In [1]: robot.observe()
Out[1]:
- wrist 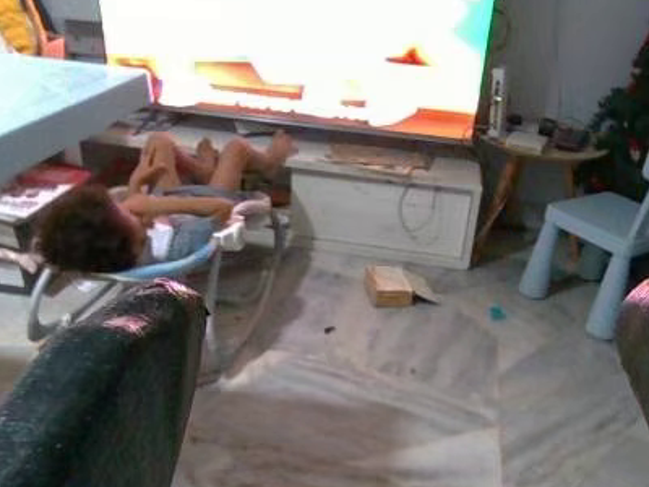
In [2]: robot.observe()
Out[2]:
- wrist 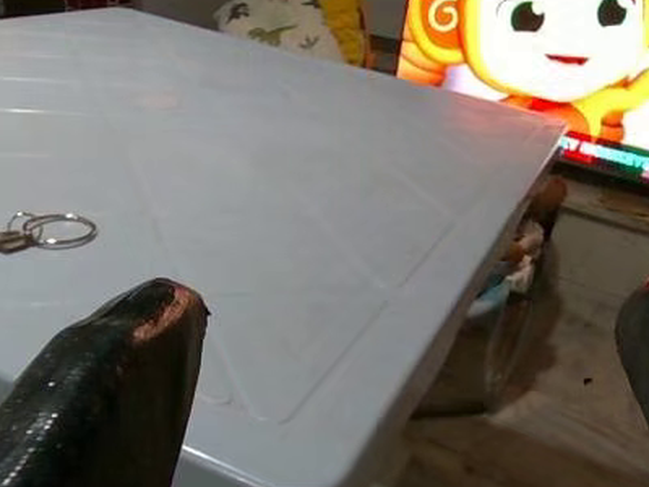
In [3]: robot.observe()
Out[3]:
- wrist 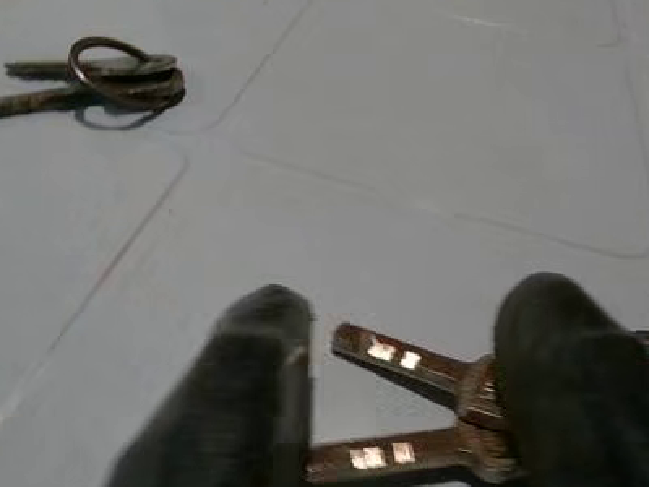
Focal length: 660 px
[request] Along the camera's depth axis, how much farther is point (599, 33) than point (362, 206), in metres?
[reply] Point (599, 33) is farther by 0.08 m.
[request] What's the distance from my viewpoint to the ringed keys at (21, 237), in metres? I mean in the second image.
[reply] 0.42 m.
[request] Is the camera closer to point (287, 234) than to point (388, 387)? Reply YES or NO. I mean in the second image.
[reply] NO
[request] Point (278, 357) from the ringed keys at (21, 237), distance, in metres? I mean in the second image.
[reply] Straight line: 0.19 m.
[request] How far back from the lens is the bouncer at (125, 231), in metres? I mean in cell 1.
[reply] It's roughly 1.27 m from the lens.
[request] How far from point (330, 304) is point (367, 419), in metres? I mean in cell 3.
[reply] About 0.03 m, straight-line.
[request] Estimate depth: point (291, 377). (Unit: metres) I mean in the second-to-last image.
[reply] 0.32 m.
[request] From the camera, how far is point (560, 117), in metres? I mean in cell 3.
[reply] 0.18 m or so.
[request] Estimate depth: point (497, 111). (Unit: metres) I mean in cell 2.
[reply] 0.90 m, roughly.
